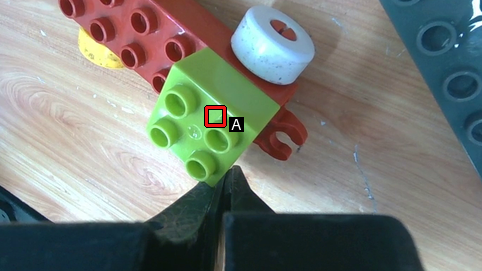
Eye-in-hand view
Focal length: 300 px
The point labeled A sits 88 millimetres from the camera.
